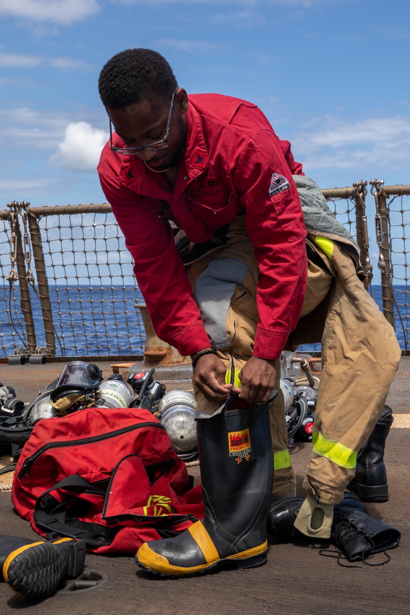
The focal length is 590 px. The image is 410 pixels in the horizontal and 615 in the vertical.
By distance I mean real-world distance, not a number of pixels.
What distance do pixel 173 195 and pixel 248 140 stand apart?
0.38m

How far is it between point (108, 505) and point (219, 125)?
1549mm

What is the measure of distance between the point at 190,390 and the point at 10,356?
10.1ft

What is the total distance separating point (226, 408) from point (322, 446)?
0.41 m

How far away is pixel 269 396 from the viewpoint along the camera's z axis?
2191 mm

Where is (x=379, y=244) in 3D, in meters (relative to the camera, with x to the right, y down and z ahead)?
(1.97, -0.70, 6.60)

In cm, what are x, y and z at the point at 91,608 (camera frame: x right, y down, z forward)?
(-35, 91, 178)

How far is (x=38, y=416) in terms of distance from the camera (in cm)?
336

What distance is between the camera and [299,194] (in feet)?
7.86

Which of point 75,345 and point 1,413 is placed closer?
point 1,413

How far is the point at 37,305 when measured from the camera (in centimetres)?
5856

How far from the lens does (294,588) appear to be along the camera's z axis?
1871 millimetres

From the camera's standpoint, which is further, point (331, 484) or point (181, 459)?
point (181, 459)

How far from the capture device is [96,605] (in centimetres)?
180

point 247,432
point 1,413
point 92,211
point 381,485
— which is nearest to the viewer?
point 247,432

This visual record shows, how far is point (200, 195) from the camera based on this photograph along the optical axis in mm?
2322

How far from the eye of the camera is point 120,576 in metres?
2.05

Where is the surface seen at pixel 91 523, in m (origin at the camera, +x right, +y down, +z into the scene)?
(-0.46, 0.88, 2.39)

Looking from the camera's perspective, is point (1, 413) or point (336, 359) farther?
point (1, 413)

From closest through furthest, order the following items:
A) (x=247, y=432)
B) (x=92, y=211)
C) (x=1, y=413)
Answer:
(x=247, y=432) < (x=1, y=413) < (x=92, y=211)

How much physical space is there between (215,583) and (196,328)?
3.00 feet

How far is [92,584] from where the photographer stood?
197cm

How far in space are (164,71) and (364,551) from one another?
1869mm
